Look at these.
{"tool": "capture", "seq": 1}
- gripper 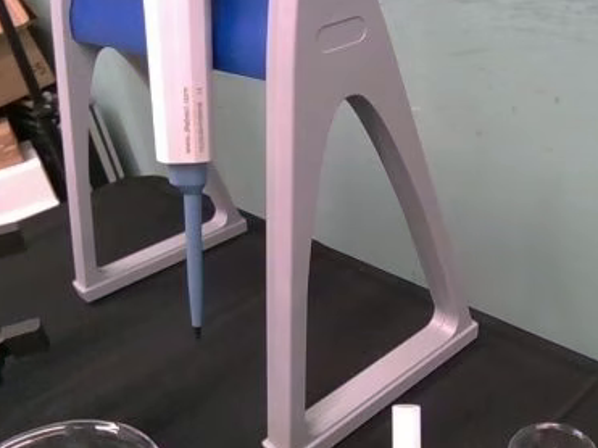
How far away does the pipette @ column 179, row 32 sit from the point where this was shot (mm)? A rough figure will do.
323 millimetres
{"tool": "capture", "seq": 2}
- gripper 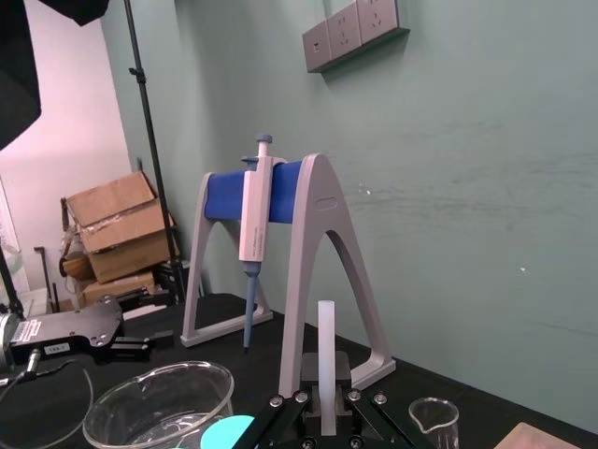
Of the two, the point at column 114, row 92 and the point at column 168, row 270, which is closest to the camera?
The point at column 168, row 270
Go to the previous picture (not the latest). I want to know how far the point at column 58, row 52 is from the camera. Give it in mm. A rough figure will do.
502 millimetres
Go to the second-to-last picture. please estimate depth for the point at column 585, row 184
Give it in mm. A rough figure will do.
640 millimetres
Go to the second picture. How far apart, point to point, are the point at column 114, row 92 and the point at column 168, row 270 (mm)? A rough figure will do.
1397 millimetres
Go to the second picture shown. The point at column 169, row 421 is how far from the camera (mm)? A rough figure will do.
281 millimetres
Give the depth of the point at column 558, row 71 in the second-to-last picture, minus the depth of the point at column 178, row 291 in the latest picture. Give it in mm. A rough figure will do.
-612 millimetres
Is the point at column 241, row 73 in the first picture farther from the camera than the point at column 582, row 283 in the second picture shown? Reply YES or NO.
NO
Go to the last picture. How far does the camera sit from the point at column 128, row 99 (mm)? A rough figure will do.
2220 millimetres
